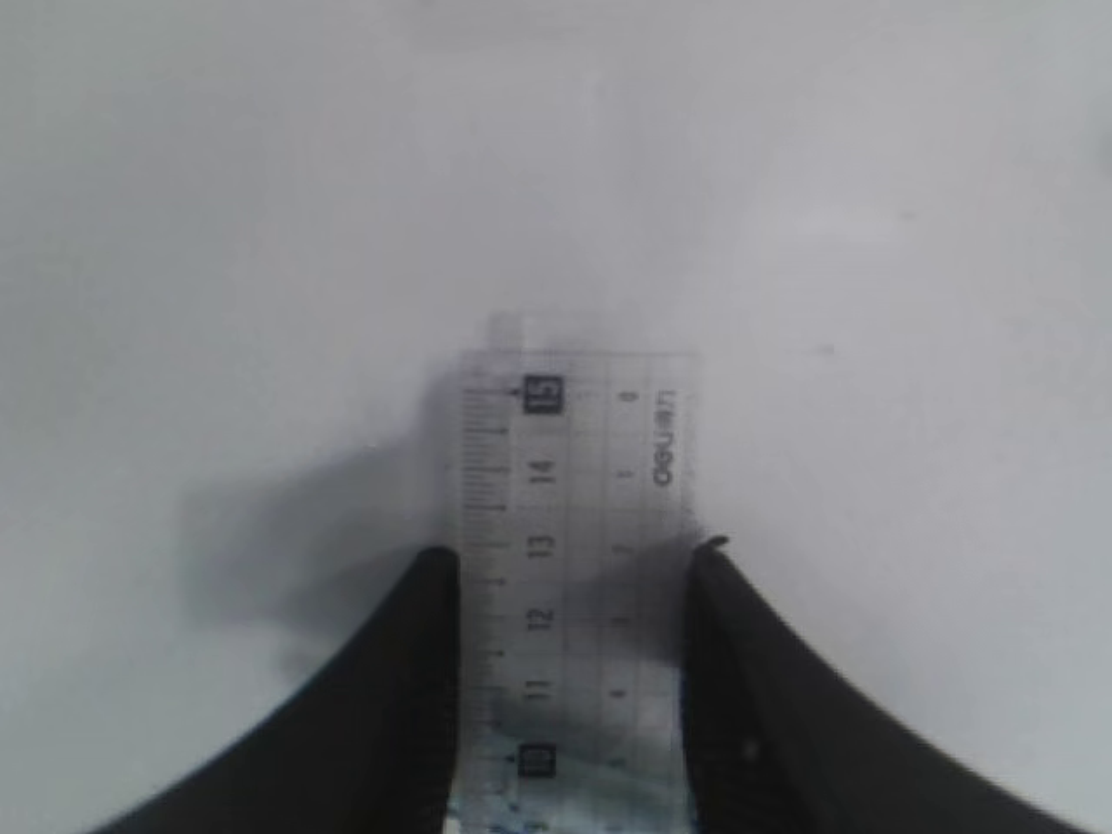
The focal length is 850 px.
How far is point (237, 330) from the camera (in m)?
0.113
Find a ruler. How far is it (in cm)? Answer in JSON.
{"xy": [574, 520], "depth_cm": 10.8}
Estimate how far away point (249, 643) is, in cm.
12.2
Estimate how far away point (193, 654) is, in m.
0.123
